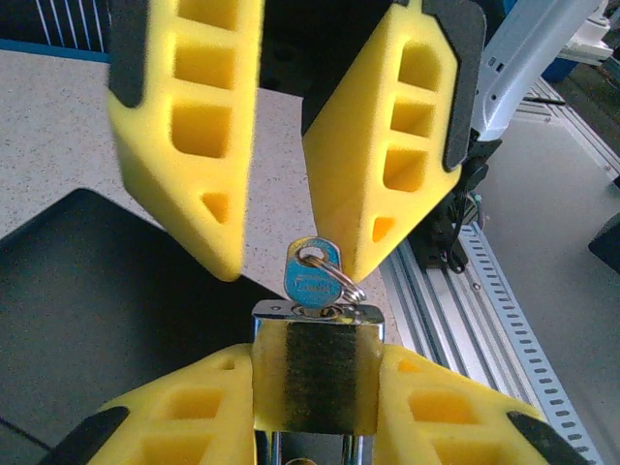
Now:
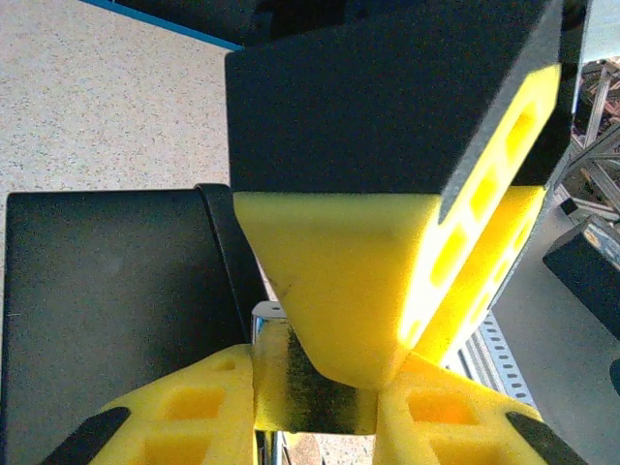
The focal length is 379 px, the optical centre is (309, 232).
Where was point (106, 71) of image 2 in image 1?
hidden
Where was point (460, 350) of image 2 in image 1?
[482, 356]
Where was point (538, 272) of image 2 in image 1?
[582, 262]
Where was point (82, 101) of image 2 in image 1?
[99, 154]
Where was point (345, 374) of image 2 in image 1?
moved
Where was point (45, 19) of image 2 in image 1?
[68, 86]
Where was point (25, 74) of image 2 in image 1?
[52, 139]
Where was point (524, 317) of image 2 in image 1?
[563, 314]
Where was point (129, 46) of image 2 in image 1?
hidden
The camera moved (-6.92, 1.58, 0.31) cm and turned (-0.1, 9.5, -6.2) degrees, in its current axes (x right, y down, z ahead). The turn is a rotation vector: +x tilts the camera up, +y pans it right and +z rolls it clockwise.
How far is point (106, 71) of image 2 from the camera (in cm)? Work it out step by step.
Match in image 1: hidden, so can't triangulate
Estimated depth ≈ 44.5 cm
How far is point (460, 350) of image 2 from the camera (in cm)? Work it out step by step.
Match in image 1: (482, 356)
Lens distortion: small
Corrected for the turn = (482, 356) rotated by (0.1, -9.5, 6.2) degrees = (398, 362)
Shift in x = 398 - 460 = -62 px
Pixels from centre = 398 - 309 = 89 px
Depth = (focal length · move right - pixels from centre · move ahead) / shift = (379 · (-6.92) - 89 · 0.31) / (-62) = (-2622.68 - 27.59) / (-62) = -2650.27 / (-62) = 42.7 cm
